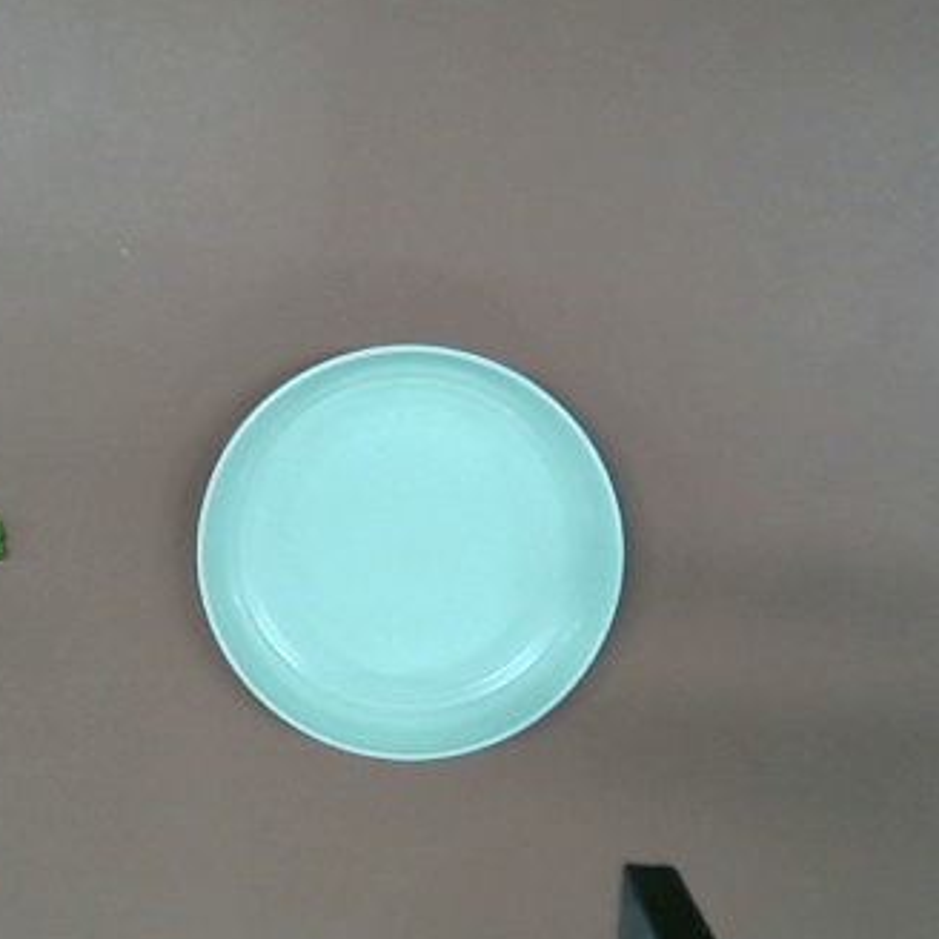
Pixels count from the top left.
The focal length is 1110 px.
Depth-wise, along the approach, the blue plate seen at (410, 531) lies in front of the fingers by 37.0 cm.
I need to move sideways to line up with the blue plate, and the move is 3.1 cm right.
